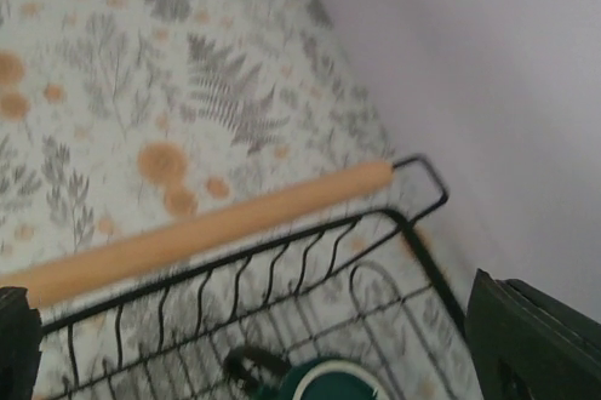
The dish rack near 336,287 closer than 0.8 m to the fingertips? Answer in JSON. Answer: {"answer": true}
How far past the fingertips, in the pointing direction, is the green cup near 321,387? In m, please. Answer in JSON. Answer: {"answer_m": 0.148}
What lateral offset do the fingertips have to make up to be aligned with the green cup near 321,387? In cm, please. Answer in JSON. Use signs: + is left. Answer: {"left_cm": -3.5}
